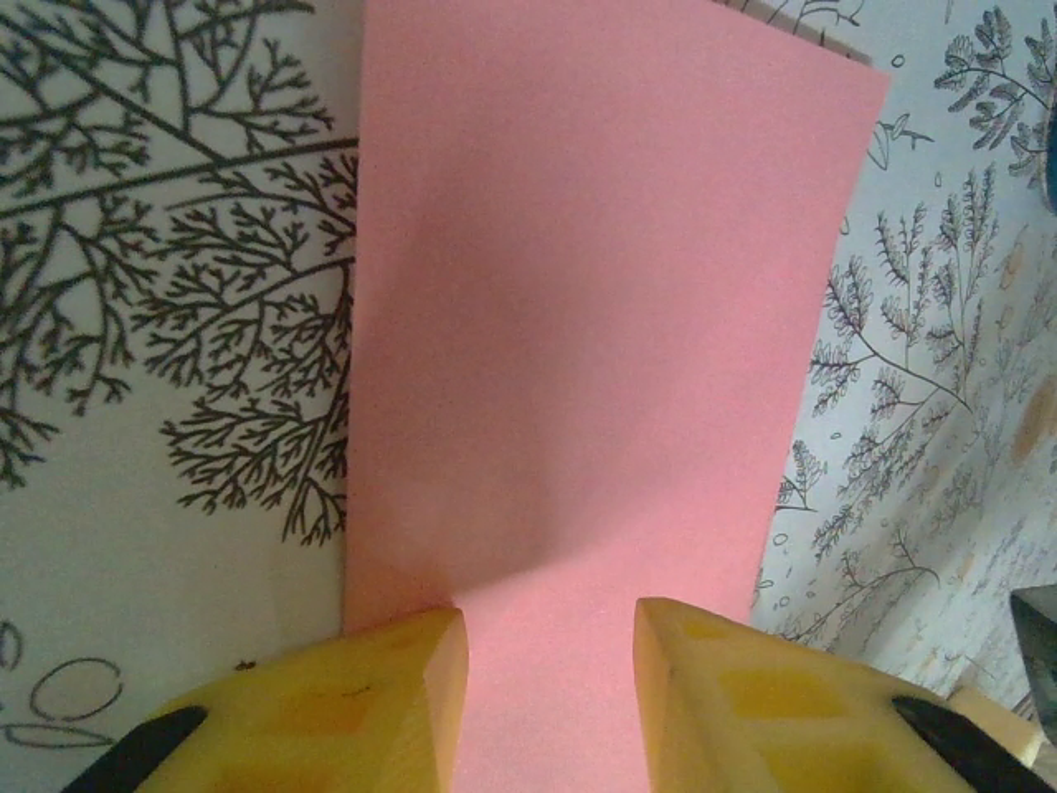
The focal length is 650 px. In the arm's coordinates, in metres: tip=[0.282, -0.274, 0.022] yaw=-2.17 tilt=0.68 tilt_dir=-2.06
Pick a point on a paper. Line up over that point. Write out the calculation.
Paper: at (578, 329)
Where the gripper would land: (512, 604)
Offset right in the image: about 0.012 m
Offset up in the image: about 0.042 m
Image right, in the arm's axes = (cos(yaw), sin(yaw)) = (cos(-2.17), sin(-2.17)) = (-0.564, -0.826)
Image up, in the arm's axes = (-sin(yaw), cos(yaw)) = (0.826, -0.564)
Move = offset right * image right + offset up * image up = 0.012 * (-0.564, -0.826) + 0.042 * (0.826, -0.564) = (0.028, -0.034) m
Target = tip + move = (0.282, -0.274) + (0.028, -0.034) = (0.310, -0.308) m
Distance to move = sqrt(0.028^2 + (-0.034)^2) = 0.044 m
Lined up before moving (within 0.02 m)? 0.044 >= 0.02, so no
